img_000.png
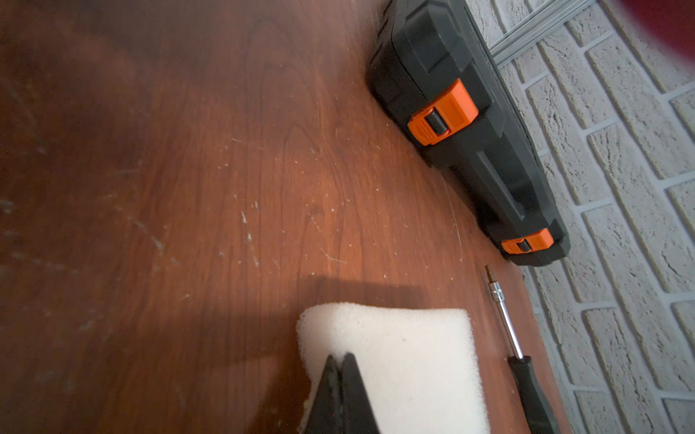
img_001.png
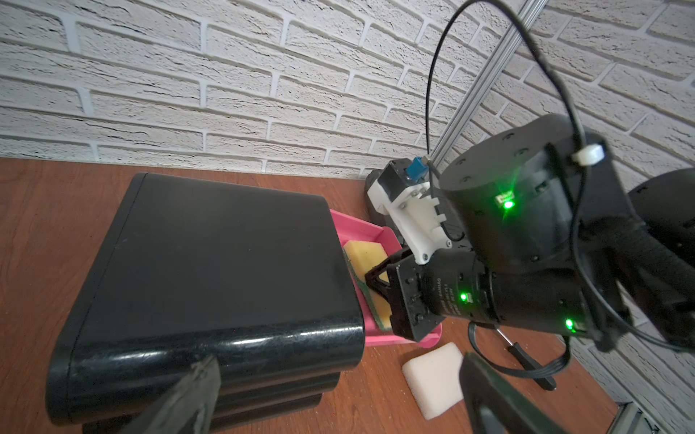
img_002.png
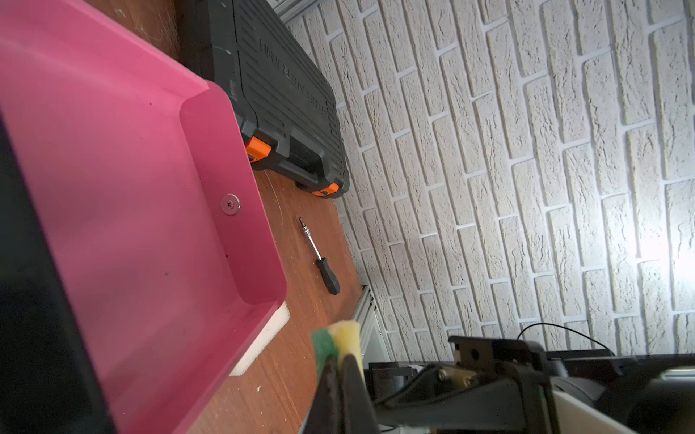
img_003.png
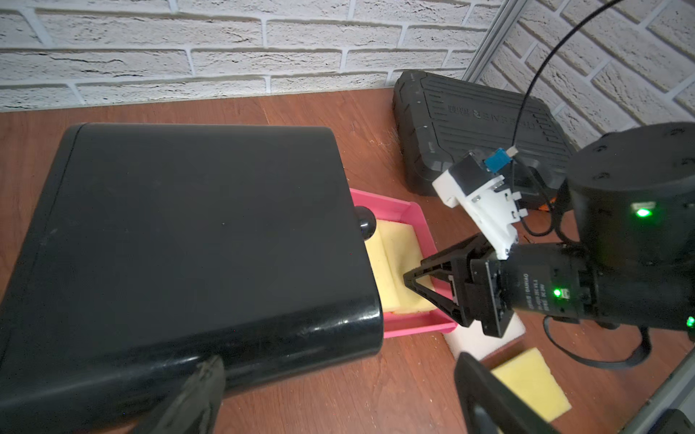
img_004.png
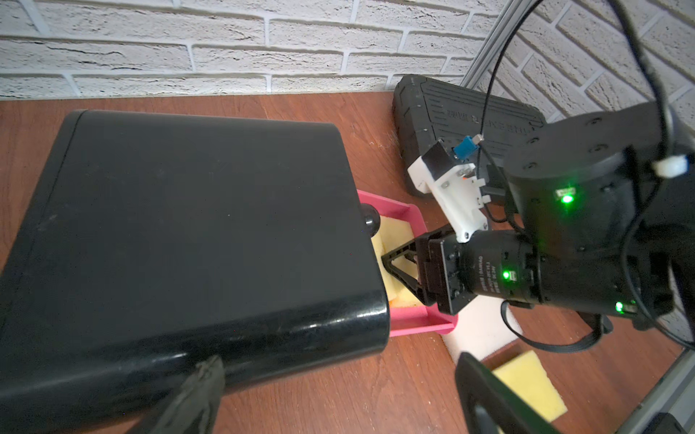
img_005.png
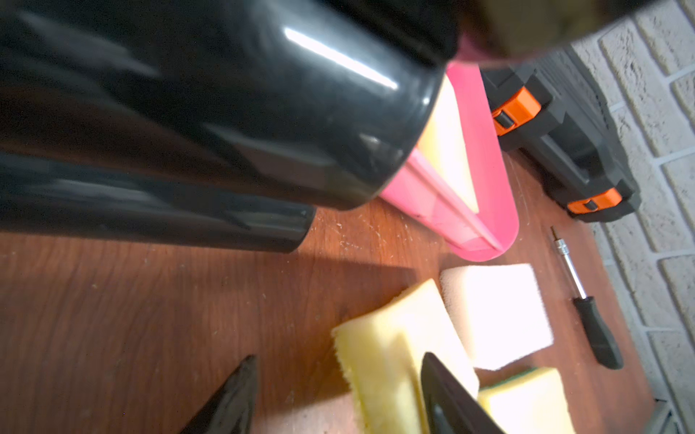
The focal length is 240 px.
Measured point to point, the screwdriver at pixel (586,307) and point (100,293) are 48 centimetres apart.
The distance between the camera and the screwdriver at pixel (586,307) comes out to 32 centimetres.
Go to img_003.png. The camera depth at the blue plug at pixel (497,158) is 23 centimetres.
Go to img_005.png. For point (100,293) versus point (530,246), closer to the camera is point (100,293).
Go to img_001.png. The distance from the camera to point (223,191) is 24 centimetres.
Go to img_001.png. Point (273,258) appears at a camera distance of 21 centimetres.
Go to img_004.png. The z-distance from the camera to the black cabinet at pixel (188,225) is 14 centimetres.
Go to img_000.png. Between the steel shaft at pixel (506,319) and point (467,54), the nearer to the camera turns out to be point (467,54).
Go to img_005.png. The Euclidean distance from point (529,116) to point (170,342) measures 37 centimetres.
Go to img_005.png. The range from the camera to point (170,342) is 11 centimetres.
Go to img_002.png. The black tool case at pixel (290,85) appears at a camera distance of 41 centimetres.
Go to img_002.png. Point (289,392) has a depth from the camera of 36 centimetres.
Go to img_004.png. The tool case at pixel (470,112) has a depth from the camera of 50 centimetres.
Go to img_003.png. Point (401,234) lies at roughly 36 centimetres from the camera.
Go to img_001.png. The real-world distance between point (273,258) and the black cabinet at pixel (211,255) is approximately 5 centimetres.
